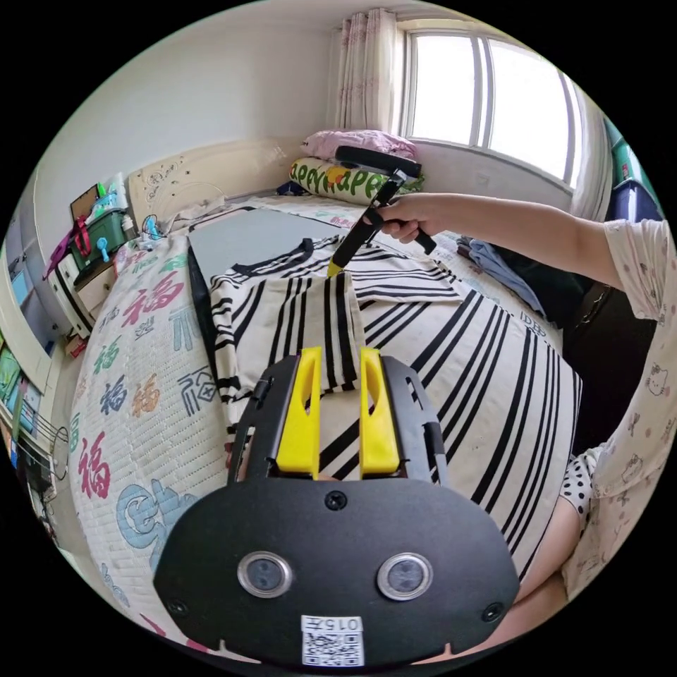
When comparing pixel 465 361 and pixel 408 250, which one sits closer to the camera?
pixel 465 361

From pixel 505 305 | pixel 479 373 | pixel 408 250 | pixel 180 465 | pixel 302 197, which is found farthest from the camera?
pixel 302 197

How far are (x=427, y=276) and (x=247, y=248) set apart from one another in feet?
1.768

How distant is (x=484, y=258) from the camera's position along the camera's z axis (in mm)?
520

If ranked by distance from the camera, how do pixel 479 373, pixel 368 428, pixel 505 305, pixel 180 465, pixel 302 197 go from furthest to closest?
pixel 302 197, pixel 505 305, pixel 479 373, pixel 180 465, pixel 368 428

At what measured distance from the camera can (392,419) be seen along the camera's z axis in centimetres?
7.6

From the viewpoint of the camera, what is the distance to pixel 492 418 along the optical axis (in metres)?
0.207

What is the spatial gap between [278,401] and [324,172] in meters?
1.775

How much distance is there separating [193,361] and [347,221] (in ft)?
2.765

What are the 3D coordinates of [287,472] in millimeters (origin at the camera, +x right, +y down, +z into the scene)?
(-19, 45, 60)

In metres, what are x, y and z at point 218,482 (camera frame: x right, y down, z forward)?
(-0.140, 0.158, 0.169)

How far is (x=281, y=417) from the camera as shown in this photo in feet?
0.249

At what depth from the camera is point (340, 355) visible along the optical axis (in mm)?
269

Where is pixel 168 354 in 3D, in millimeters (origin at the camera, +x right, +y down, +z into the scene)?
(-316, 18, 282)

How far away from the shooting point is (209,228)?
2.638 ft

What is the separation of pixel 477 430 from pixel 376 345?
0.182 metres

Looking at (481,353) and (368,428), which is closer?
(368,428)

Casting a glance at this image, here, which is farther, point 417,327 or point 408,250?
point 408,250

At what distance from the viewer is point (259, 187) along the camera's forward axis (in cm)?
151.9

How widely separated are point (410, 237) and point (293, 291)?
23.3cm

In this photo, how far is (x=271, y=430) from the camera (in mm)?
70

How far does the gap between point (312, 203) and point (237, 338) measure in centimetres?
135.0

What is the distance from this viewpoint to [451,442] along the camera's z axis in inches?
7.56
